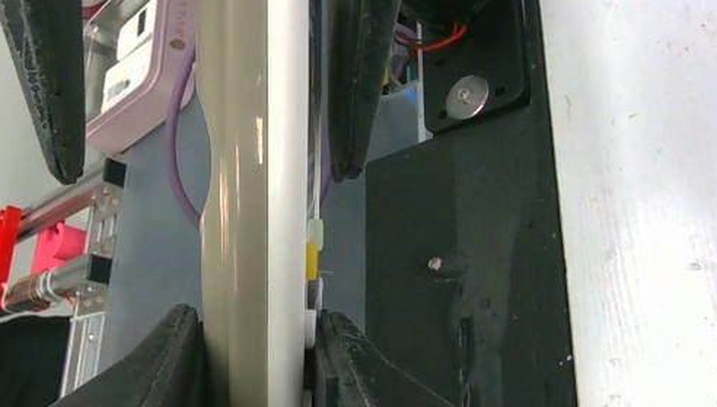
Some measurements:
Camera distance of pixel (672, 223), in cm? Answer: 32.0 cm
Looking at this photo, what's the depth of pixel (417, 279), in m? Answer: 0.403 m
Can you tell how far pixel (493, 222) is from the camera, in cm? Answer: 38.3 cm
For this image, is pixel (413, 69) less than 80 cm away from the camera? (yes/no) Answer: Yes
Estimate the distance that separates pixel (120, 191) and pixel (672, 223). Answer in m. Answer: 0.598 m
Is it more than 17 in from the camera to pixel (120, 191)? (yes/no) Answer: Yes
